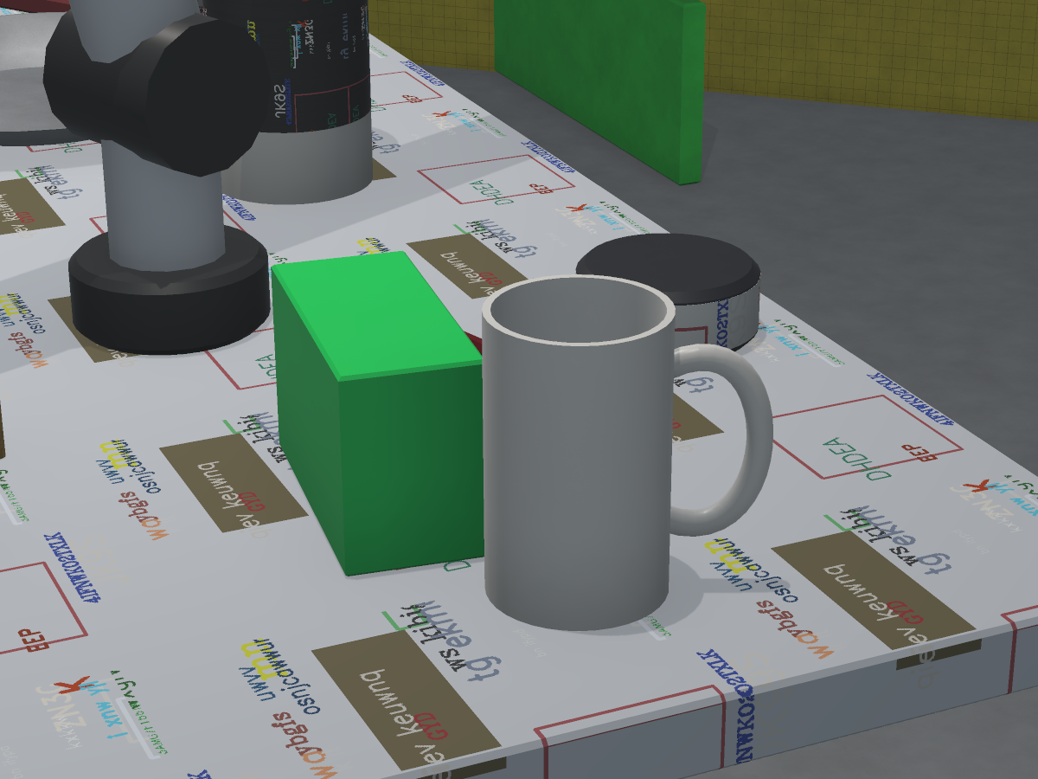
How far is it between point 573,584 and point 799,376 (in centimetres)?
25.3

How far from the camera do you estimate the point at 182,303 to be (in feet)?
3.56

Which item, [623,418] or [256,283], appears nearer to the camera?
[623,418]

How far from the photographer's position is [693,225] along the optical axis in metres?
3.29

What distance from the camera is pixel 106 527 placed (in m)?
0.94

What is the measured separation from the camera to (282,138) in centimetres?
127.3

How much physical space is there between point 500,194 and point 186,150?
0.28 m

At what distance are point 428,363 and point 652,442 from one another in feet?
0.30

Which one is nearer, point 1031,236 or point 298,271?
point 298,271

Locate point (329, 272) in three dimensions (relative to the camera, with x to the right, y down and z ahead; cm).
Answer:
(-7.6, -4.7, 96.5)

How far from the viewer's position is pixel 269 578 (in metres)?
0.90

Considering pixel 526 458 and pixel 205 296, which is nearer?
pixel 526 458

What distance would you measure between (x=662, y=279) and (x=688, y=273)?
0.01m

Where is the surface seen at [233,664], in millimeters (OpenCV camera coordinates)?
(-100, 96, 842)

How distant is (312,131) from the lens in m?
1.27

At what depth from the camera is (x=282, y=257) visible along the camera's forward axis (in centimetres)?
121.4

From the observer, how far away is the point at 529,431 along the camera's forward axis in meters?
0.84
